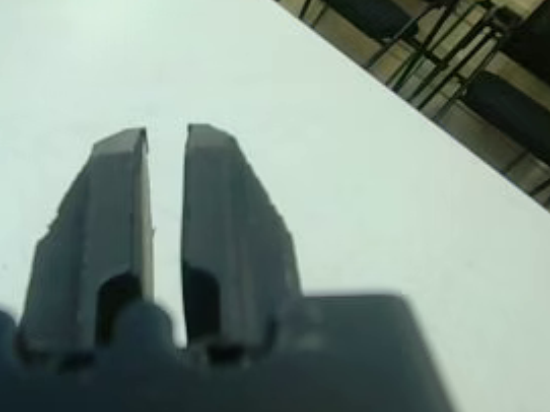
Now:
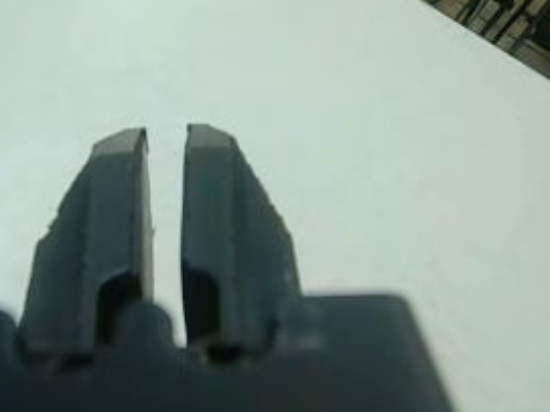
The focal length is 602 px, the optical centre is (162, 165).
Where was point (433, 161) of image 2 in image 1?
[365, 229]
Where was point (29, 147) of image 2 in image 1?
out of view
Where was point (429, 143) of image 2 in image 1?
[363, 211]
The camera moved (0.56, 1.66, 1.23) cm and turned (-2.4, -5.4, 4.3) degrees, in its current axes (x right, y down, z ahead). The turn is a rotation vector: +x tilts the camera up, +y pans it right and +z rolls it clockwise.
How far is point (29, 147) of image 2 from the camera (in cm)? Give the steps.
In image 1: out of view, so can't triangulate
Depth: about 25.1 cm
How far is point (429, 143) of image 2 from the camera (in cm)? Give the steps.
In image 1: (363, 211)
Lens distortion: small
Corrected for the turn = (363, 211) rotated by (2.4, 5.4, -4.3) degrees = (430, 169)
Disparity in y = 169 - 143 = 26 px
Pixels from centre = 169 - 165 = 4 px
Depth = (focal length * move down - pixels from centre * move ahead) / disparity = (602 * 1.66 - 4 * 1.23) / 26 = (999.32 - 4.92) / 26 = 994.4 / 26 = 38.2 cm
